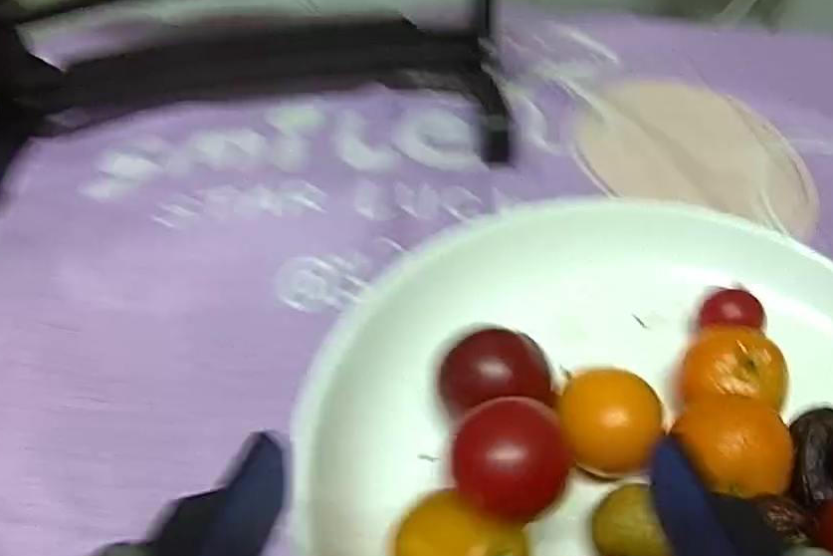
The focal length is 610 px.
For a two-finger grasp, how wide is the red tomato @ <506, 462> in m? Round it.
0.03 m.
Could you figure out which of the white plate and the red tomato @ <506, 462> is farther away?
The white plate.
